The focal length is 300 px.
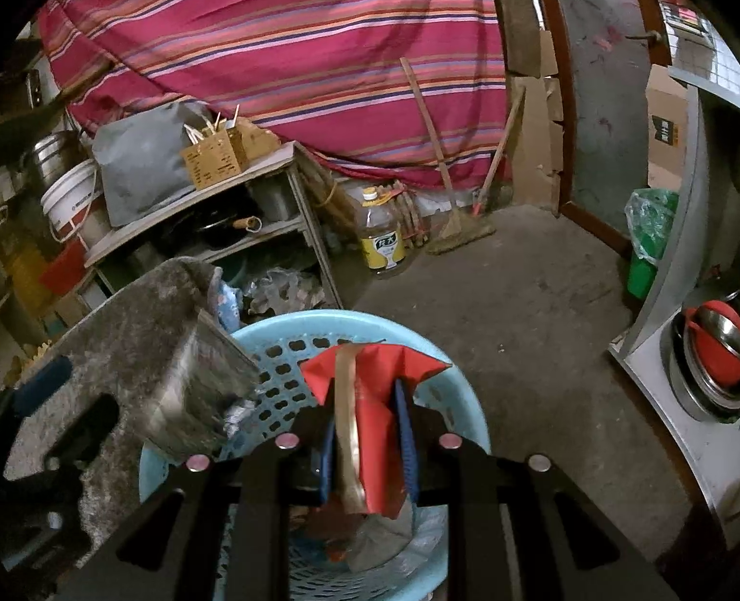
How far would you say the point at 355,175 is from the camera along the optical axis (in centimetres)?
112.8

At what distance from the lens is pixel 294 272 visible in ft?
3.312

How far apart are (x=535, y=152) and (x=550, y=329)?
928mm

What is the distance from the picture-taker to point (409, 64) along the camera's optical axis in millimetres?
887

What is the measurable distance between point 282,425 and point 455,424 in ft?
0.693

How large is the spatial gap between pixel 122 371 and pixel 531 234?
1.420 m

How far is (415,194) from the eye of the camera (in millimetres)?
1231

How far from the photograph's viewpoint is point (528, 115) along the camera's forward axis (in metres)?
1.066

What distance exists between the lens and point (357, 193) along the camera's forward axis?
1171 mm

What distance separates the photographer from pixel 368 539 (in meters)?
0.262

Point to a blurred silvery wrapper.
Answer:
[197, 401]

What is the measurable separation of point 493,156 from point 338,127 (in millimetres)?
726

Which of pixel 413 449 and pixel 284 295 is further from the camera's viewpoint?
pixel 284 295

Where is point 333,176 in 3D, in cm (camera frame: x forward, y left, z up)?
(111.1, 14.6, 49.9)

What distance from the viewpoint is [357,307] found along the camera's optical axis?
40.64 inches

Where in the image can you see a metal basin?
[703, 377]

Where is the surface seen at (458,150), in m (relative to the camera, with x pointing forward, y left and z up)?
(1.148, -0.391, 0.665)

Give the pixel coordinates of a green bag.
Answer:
[650, 233]

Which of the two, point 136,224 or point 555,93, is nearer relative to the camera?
point 136,224

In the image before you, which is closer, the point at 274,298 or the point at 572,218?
the point at 274,298
